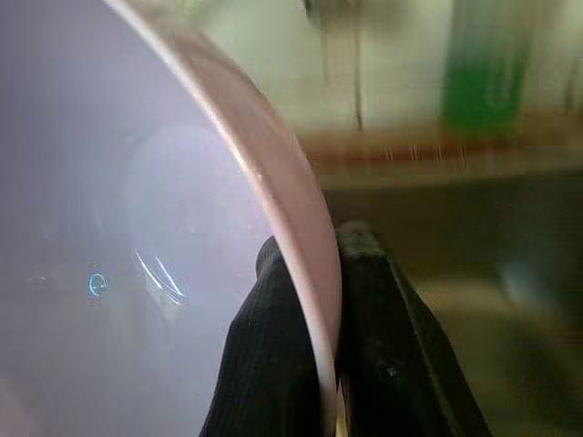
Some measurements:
* **pixel x=348, y=249 depth from viewpoint:** 2.9 inches
* **pixel x=183, y=224 depth (from camera):** 5.0 inches
* **pixel x=174, y=235 z-depth:** 5.1 inches
* **distance from camera to pixel x=290, y=85:** 13.9 inches
